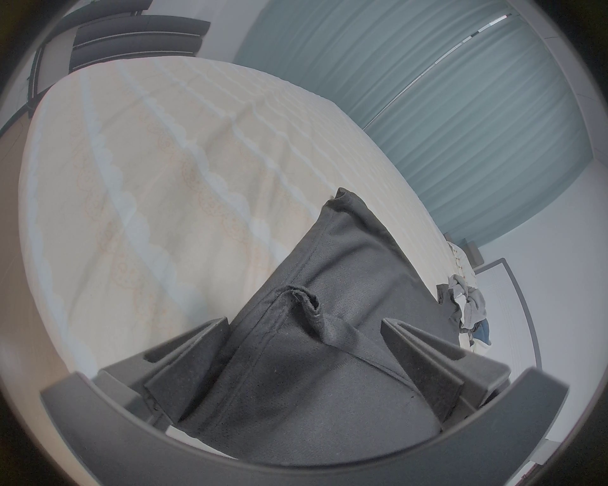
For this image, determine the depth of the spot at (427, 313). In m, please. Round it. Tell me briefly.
The z-distance from the camera to the spot at (427, 313) is 0.25 m.
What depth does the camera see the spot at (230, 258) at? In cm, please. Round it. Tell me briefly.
From the lens, the spot at (230, 258) is about 11 cm away.
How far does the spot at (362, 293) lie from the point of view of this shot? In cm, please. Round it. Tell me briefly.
Measured from the camera, the spot at (362, 293) is 16 cm away.
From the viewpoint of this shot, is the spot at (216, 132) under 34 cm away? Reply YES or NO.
YES
